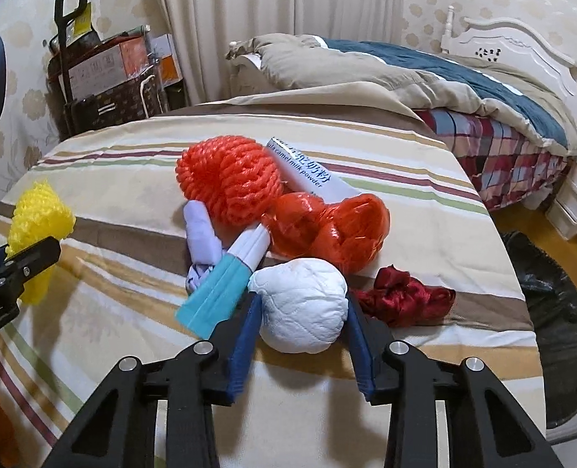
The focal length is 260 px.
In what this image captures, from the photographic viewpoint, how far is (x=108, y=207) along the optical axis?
0.211m

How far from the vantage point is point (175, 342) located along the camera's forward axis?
0.410ft

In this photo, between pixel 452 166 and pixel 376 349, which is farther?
pixel 452 166

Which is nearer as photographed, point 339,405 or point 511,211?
point 339,405

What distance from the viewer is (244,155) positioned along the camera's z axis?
160 mm

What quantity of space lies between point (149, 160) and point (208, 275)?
0.709 ft

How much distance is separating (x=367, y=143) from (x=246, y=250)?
0.201 metres

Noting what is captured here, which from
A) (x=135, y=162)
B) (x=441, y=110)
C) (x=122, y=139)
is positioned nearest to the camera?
(x=135, y=162)

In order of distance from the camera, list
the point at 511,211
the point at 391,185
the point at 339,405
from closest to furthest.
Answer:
the point at 339,405 < the point at 391,185 < the point at 511,211

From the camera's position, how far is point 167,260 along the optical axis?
166 mm

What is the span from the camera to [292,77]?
1.576 ft

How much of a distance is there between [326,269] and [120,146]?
1.193 feet

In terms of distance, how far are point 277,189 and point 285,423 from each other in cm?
14.1

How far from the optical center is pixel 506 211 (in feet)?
3.628

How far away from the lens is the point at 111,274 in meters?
0.156

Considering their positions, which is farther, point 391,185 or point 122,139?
point 122,139

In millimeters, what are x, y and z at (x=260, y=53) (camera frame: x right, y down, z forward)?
(-114, -675, 790)

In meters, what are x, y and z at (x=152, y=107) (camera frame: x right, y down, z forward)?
(-0.651, -0.595, 0.989)

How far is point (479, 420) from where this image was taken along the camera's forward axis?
0.124 ft

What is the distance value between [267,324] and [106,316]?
11.5 cm

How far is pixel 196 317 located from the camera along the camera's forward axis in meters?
0.110

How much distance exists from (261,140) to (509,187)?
975 millimetres

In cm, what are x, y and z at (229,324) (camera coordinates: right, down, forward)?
(-2.3, 3.4, 9.2)
